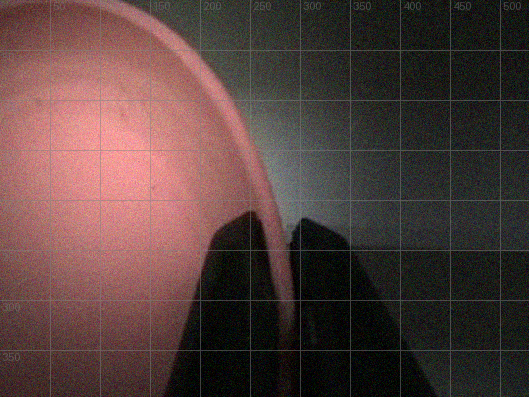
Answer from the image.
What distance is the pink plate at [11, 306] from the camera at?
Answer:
6.3 in
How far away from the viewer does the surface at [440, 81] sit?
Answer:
14.0 in
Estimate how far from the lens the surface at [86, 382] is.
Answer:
5.7 in
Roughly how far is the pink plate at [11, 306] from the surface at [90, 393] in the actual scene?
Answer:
1.2 in
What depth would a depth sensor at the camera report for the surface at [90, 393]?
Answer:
5.7 in
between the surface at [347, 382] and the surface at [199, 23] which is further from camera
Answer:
The surface at [199, 23]
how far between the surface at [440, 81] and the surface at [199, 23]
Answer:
5.3 in
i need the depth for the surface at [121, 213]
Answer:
5.8 in
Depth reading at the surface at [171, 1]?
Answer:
16.6 in
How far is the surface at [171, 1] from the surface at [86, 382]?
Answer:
12.3 in
